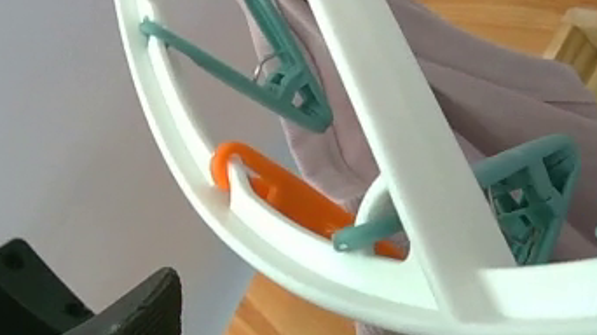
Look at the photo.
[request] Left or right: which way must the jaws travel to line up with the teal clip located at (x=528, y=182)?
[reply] For the teal clip located at (x=528, y=182), it's right.
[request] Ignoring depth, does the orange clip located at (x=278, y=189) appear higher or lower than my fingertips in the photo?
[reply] The orange clip located at (x=278, y=189) is higher in the photo.
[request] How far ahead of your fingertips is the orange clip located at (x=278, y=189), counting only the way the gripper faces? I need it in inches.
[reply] 1.2 inches from the fingertips.
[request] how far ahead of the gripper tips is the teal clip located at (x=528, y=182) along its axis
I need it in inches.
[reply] 1.1 inches more.
